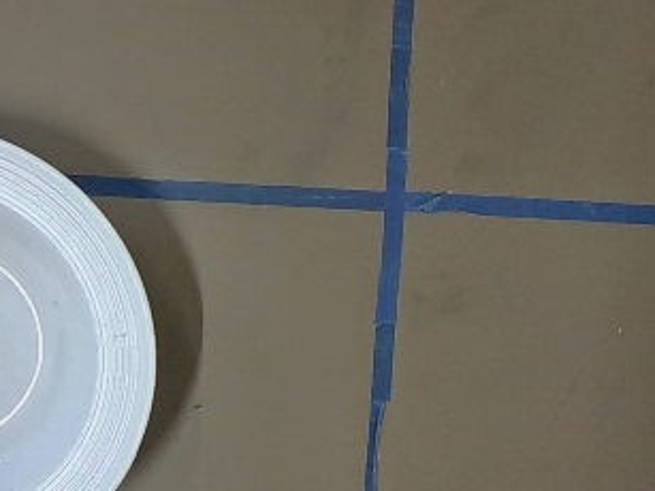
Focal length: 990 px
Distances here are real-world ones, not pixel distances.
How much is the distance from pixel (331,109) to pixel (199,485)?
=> 204 mm.
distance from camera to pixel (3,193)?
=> 472 mm.
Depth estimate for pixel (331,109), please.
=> 489 mm.
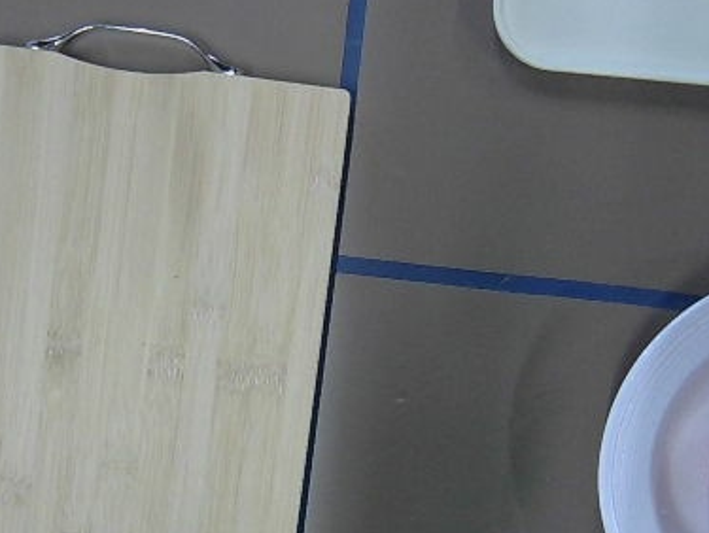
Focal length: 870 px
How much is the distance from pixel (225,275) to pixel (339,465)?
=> 128 mm.
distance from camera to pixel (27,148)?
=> 477 mm.
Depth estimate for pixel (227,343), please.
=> 485 mm.
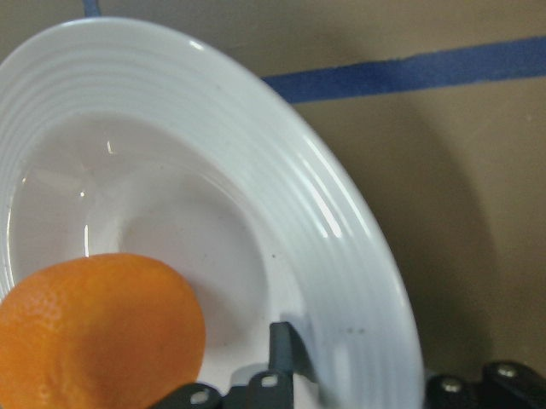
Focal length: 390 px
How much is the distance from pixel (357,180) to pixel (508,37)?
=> 56 mm.
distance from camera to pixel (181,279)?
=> 162 mm.
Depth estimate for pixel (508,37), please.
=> 102 mm.
